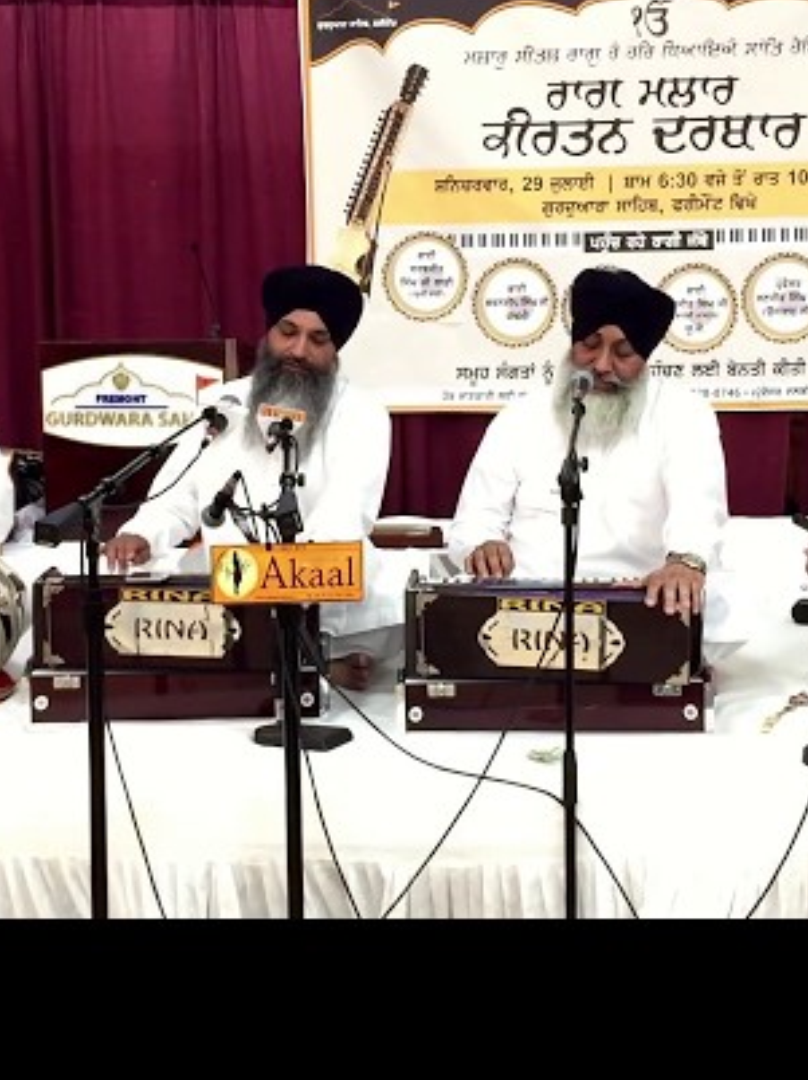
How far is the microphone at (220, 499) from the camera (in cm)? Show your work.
Edge pixels: (243, 476), (203, 526)
Real span across the line of sight ≈ 11.6 cm
Span in the image = √((243 - 203)² + (526 - 476)²) = 64 px
Focal length ≈ 1560 px
Distance from the camera = focal length × real span / span in the image = 1560 × 11.6 / 64 = 282.8 cm
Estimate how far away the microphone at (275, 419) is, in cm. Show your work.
Edge pixels: (255, 417), (307, 417)
Real span across the line of sight ≈ 9.0 cm
Span in the image = 307 - 255 = 52 px
Distance from the camera = focal length × real span / span in the image = 1560 × 9.0 / 52 = 270.0 cm
